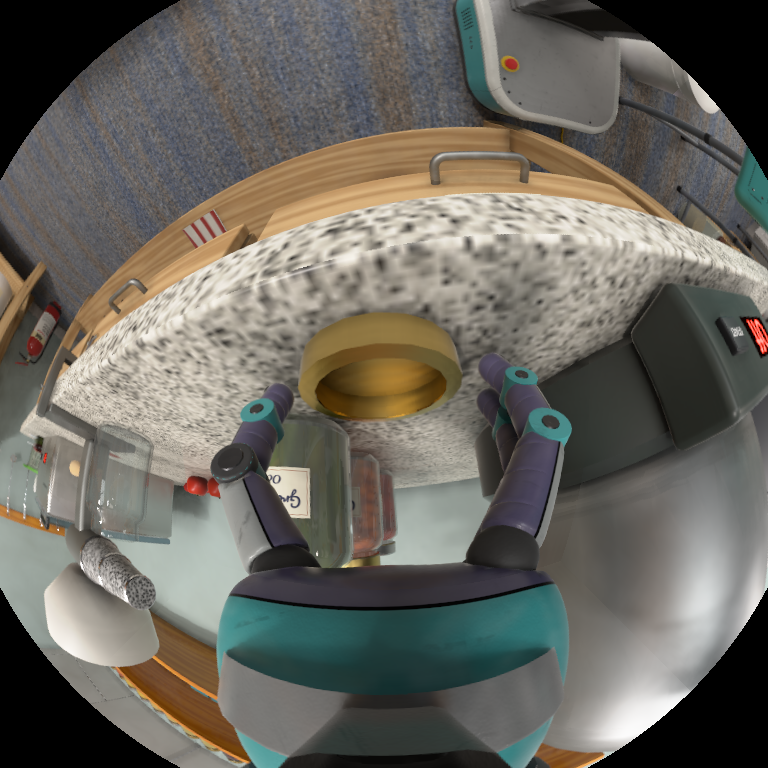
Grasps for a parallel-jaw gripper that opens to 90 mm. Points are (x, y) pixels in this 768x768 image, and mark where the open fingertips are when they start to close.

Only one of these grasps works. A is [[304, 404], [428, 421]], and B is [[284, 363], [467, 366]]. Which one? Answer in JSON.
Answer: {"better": "B", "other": "misses"}

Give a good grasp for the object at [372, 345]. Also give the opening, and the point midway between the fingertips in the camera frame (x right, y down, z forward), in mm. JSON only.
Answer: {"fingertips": [[284, 378], [472, 365]], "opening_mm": 90, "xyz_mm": [-2, -6, 120]}

